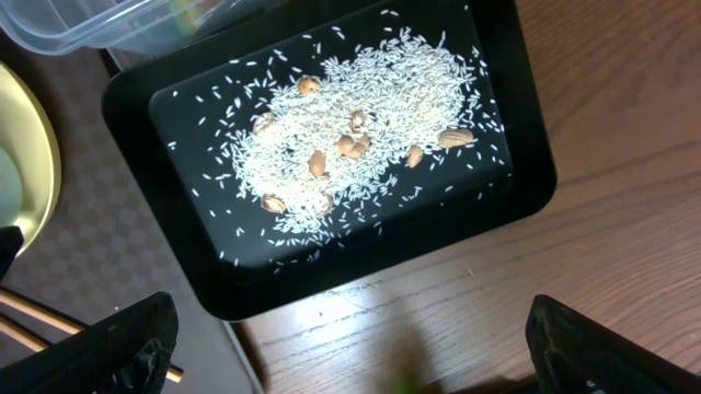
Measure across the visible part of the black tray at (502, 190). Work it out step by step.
Real span ≈ 27.4 cm
Edges: (150, 203), (528, 65)
Span in the image = √((528 - 150)² + (203 - 65)²) = 402 px
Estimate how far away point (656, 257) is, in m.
0.313
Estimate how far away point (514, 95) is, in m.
0.256
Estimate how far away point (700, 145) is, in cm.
29.2
